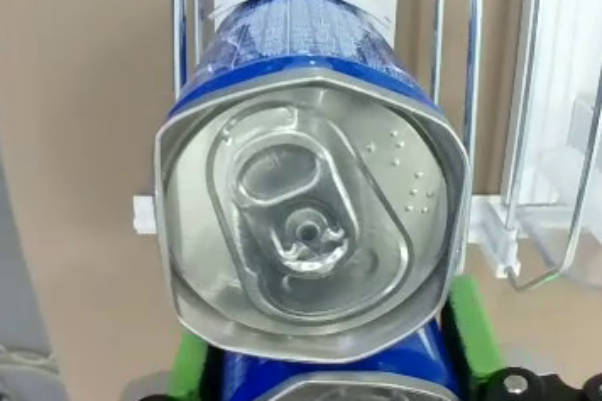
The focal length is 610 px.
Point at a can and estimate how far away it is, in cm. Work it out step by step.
Pixel: (315, 181)
Edge pixels: (156, 178), (469, 178)
Span in pixels = 469 - 156 = 313 px
Actual span ≈ 4.6 cm
Depth = focal length · actual span / span in pixels = 610 · 4.6 / 313 = 9.0 cm
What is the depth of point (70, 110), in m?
0.227
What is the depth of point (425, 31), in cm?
22.2
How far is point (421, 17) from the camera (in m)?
0.221
